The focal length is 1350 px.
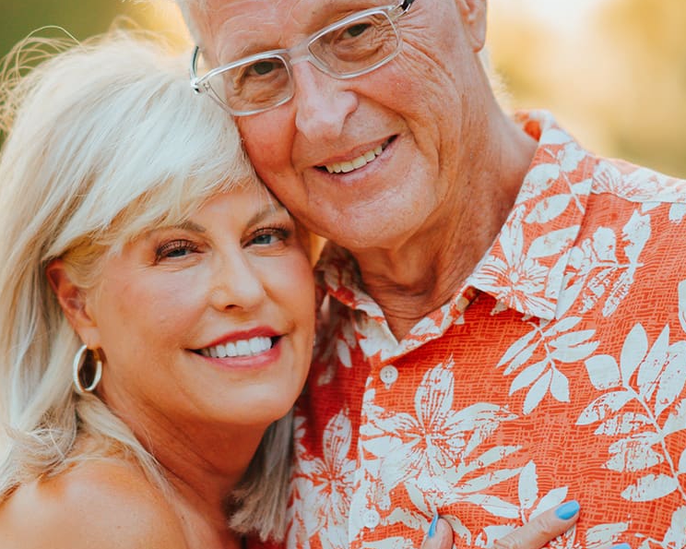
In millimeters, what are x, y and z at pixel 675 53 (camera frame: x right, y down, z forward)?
(1557, -1032, 6286)

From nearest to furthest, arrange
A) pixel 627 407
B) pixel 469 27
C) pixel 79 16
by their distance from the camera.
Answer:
pixel 627 407, pixel 469 27, pixel 79 16

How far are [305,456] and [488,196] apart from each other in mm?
608

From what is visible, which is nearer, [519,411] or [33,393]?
[519,411]

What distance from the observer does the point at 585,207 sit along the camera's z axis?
229cm

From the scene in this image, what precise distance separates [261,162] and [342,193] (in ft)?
0.61

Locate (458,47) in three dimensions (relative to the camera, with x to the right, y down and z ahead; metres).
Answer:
(0.20, -0.40, 2.36)

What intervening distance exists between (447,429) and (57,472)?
73cm

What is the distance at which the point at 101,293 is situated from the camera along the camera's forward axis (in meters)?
2.54

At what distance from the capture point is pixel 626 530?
81.0 inches

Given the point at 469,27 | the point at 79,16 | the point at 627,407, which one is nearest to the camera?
the point at 627,407

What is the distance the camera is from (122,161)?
2.45 m

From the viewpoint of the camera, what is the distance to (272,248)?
2517 millimetres

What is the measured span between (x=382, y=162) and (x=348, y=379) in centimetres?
44

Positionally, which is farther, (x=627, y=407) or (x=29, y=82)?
(x=29, y=82)

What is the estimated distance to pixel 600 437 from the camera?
2.09m

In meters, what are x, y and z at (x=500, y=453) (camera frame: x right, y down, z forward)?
(0.25, 0.29, 2.16)

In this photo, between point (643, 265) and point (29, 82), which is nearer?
point (643, 265)

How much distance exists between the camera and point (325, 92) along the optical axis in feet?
7.57

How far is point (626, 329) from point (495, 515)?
0.36m

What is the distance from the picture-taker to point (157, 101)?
2514 millimetres

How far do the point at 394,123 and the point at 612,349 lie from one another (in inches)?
21.6

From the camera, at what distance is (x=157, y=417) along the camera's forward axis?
257 centimetres
